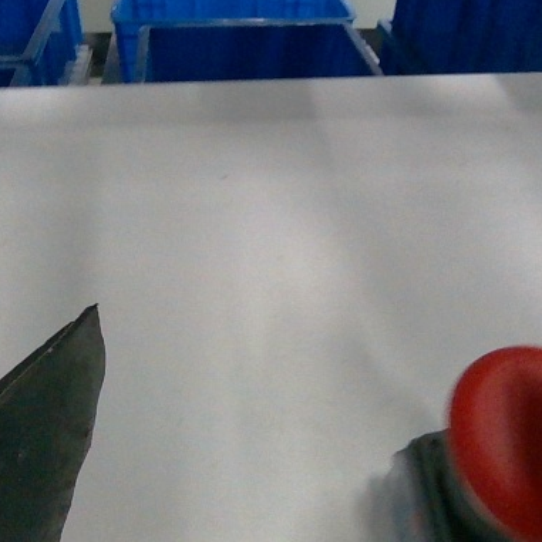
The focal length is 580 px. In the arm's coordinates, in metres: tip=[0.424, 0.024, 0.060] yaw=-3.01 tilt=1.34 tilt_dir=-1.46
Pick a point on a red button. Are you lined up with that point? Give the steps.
Red button: pixel (522, 453)
Going straight down, the gripper lands at: (296, 522)
Gap right in the image ~ 0.035 m
Gap up in the image ~ -0.013 m, ignoring height (the point only appears above the landing spot because of the viewpoint)
Image right, in the arm's axes = (cos(yaw), sin(yaw)) = (cos(-3.01), sin(-3.01)) = (-0.991, -0.131)
Image up, in the arm's axes = (-sin(yaw), cos(yaw)) = (0.131, -0.991)
Move = gap right * image right + gap up * image up = 0.035 * (-0.991, -0.131) + (-0.013) * (0.131, -0.991) = (-0.036, 0.008) m
New position = tip + move = (0.424, 0.024) + (-0.036, 0.008) = (0.388, 0.032) m
Distance to move = sqrt((-0.036)**2 + 0.008**2) = 0.037 m
Lined up (within 0.02 m)? 0.037 >= 0.02, so no
